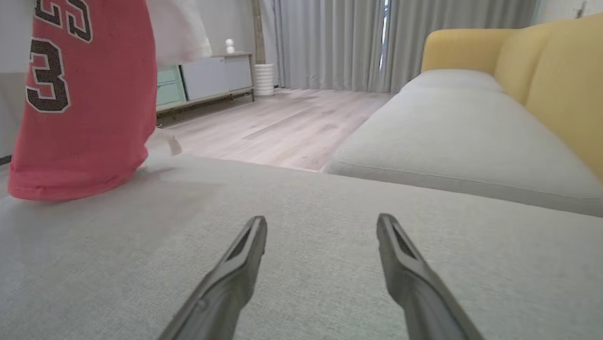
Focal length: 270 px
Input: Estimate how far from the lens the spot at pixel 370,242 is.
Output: 26.1 centimeters
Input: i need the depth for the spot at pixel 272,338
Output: 17.9 centimeters
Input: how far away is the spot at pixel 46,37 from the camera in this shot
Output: 30.4 centimeters
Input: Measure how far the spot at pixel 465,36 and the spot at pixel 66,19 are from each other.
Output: 271.6 centimeters
